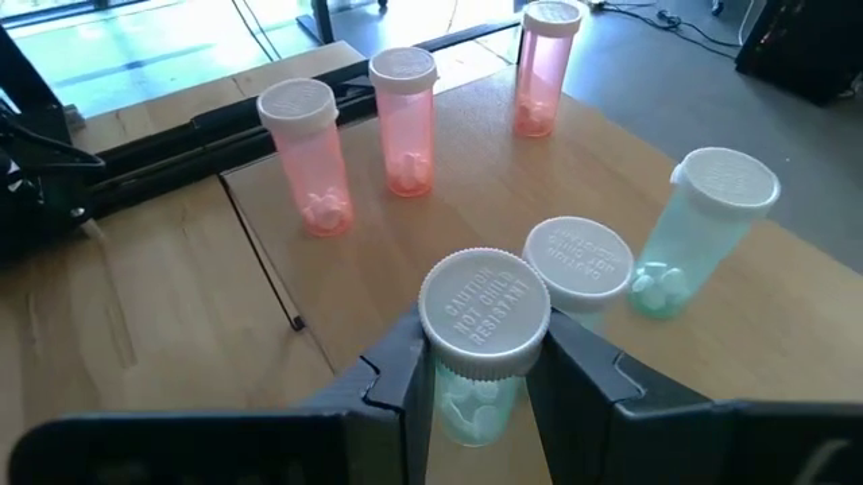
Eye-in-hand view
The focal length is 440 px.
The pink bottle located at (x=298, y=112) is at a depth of one hundred fifty-two millimetres.
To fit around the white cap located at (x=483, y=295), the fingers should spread twenty-six millimetres.
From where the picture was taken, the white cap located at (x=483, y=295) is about ninety-one millimetres away.
